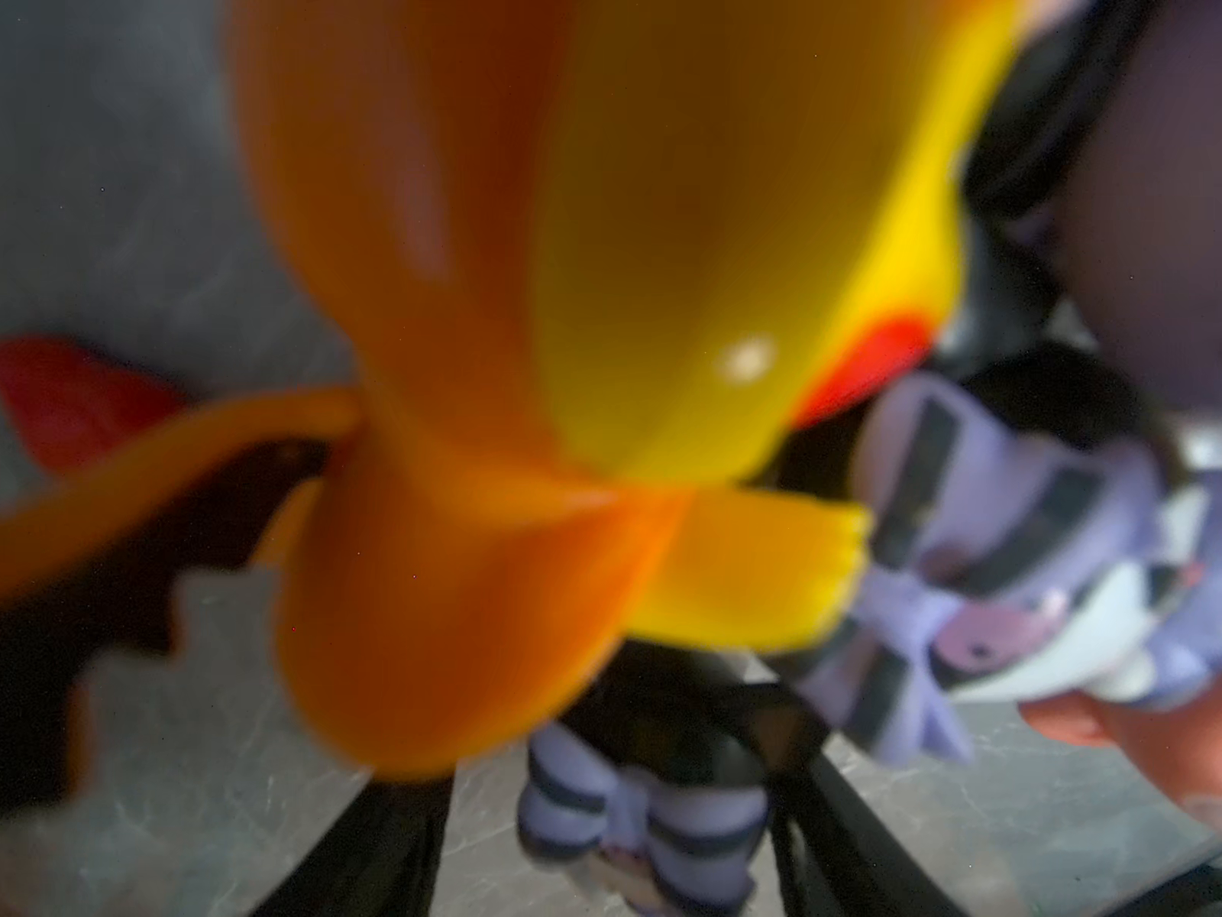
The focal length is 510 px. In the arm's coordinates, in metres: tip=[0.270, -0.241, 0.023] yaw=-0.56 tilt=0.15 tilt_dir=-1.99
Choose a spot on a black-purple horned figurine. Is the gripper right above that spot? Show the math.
Black-purple horned figurine: pixel (639, 818)
Where the gripper would land: (611, 691)
Error right in the image ~ 0.003 m
Error up in the image ~ 0.023 m (as if seen from straight overhead; perspective puts the point's pixel below the landing spot)
Image right, in the arm's axes = (cos(yaw), sin(yaw)) = (cos(-0.56), sin(-0.56)) = (0.847, -0.531)
Image up, in the arm's axes = (-sin(yaw), cos(yaw)) = (0.531, 0.847)
Move = error right * image right + error up * image up = 0.003 * (0.847, -0.531) + 0.023 * (0.531, 0.847) = (0.015, 0.018) m
New position = tip + move = (0.270, -0.241) + (0.015, 0.018) = (0.285, -0.223) m
Length of the move = sqrt(0.015**2 + 0.018**2) = 0.023 m
Lined up (within 0.02 m)? 0.023 >= 0.02, so no
